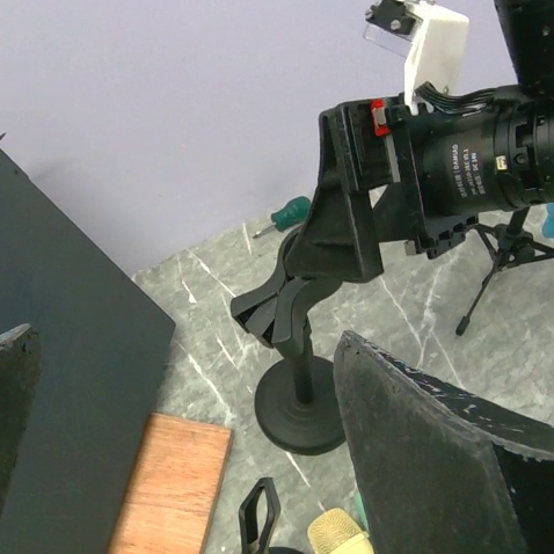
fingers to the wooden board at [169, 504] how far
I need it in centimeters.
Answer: Approximately 39.7 centimeters
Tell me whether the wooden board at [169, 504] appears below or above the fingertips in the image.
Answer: Below
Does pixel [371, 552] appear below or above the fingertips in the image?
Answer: Below
